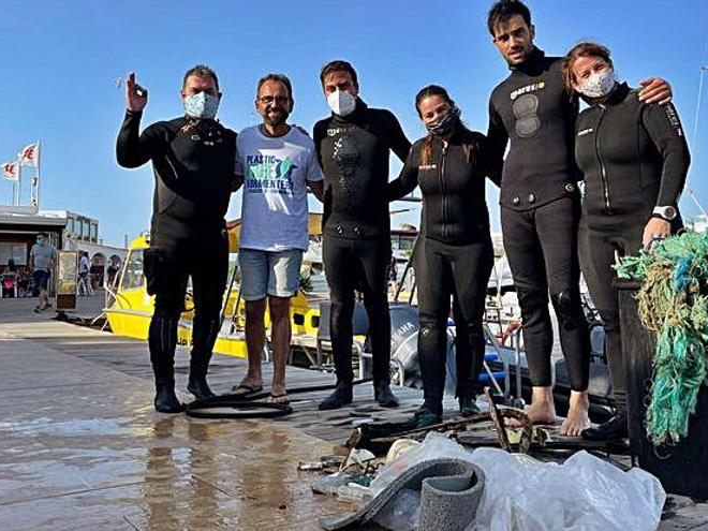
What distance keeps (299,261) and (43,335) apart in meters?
6.73

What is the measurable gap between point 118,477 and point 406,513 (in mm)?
1125

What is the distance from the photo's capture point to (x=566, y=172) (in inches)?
128

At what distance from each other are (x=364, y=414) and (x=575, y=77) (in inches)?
77.9

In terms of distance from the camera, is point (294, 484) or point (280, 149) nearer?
point (294, 484)

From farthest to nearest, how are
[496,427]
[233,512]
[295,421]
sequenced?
[295,421]
[496,427]
[233,512]

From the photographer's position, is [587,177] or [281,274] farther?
[281,274]

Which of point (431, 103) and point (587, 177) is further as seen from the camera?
point (431, 103)

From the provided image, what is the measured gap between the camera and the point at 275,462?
2.78 m

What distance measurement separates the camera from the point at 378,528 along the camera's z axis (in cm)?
202

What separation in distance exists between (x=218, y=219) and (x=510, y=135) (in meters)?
1.68

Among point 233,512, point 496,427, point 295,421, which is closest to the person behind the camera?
point 233,512

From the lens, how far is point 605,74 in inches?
118

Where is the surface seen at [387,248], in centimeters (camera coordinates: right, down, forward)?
(19, -10, 409)

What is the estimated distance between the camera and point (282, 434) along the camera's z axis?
10.8 feet

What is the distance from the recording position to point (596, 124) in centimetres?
301

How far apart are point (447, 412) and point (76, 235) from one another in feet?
95.4

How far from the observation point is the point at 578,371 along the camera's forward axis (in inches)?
128

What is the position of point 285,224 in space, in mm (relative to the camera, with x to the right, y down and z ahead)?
(-387, -232, 4092)

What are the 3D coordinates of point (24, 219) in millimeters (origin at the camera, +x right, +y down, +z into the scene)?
(-11349, -1588, 24876)

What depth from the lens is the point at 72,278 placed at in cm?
1628

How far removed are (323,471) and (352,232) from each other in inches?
64.2

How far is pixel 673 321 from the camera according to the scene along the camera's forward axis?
230 cm
